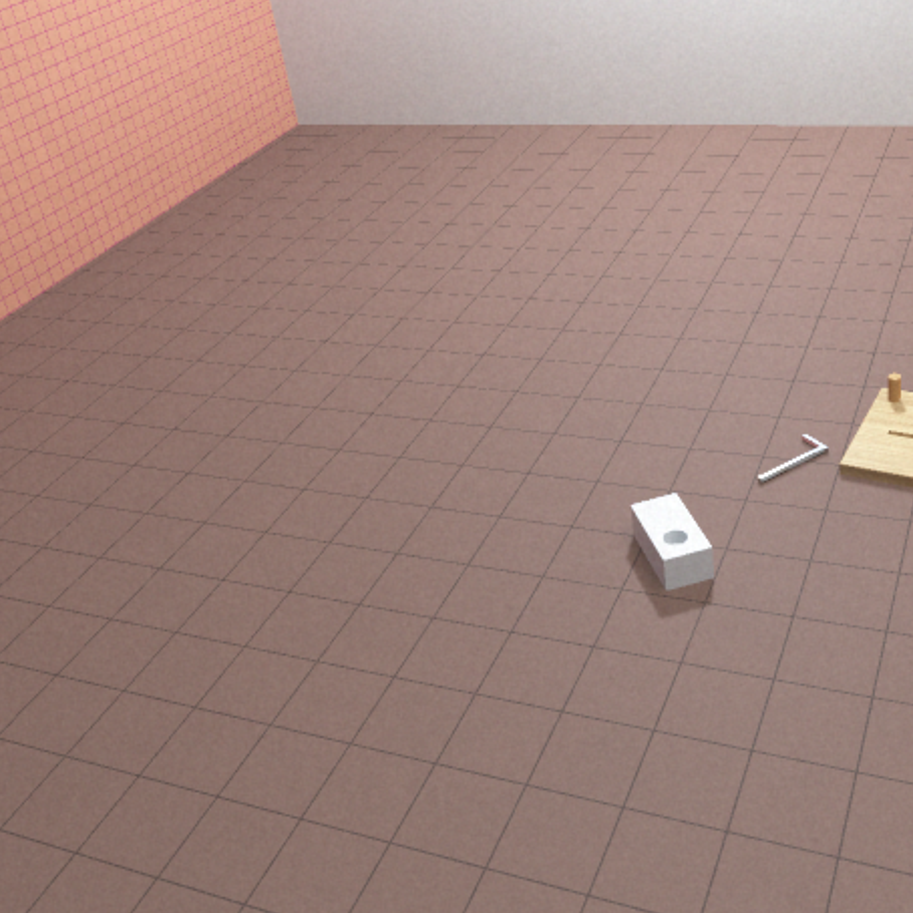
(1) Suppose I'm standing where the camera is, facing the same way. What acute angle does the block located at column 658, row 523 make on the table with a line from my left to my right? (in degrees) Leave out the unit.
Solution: 78
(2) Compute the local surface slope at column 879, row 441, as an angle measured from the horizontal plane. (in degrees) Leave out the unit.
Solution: 1
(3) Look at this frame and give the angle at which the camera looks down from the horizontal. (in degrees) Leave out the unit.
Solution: 33
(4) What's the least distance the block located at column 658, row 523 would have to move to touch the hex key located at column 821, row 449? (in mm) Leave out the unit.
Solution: 76
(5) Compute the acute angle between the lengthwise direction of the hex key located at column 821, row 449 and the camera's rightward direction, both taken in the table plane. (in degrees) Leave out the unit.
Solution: 28
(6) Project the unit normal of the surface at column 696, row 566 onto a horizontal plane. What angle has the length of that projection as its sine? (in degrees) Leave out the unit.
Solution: 90
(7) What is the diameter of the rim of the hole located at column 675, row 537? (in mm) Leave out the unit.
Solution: 18
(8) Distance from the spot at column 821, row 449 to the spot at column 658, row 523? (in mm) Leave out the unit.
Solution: 171
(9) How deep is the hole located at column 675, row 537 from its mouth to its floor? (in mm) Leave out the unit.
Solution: 12
